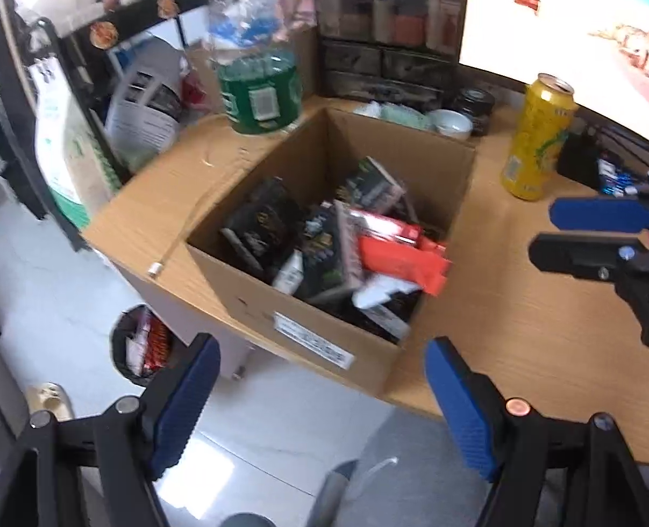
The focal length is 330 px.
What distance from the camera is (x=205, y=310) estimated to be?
31.2 cm

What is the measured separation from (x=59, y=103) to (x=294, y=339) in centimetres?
48.9

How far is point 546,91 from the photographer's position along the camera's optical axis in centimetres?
25.9

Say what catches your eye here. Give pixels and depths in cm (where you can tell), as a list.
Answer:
- dark drawer organiser (389, 19): 39.6 cm
- monitor (593, 3)
- large green-labelled water bottle (260, 62)
- yellow can (537, 137): 29.9 cm
- open cardboard box (325, 331): 18.9 cm

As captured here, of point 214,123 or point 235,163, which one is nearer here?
point 235,163

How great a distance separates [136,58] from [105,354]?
102.1cm

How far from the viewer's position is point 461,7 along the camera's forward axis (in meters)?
0.308

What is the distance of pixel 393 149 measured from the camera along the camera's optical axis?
303 millimetres

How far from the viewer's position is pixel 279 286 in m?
0.242

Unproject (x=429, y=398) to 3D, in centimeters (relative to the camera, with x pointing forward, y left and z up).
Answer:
(25.2, -8.8, -11.4)

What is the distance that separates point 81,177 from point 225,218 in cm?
36.6

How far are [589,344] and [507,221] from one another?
180 millimetres

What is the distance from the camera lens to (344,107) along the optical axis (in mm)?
526

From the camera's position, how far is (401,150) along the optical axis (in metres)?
0.300

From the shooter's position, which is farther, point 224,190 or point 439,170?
point 224,190

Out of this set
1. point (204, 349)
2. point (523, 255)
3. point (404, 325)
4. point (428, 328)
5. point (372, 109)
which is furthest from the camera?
point (372, 109)

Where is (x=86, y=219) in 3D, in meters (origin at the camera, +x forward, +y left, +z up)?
(0.451, 0.403, 0.070)

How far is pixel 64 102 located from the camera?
0.328 metres
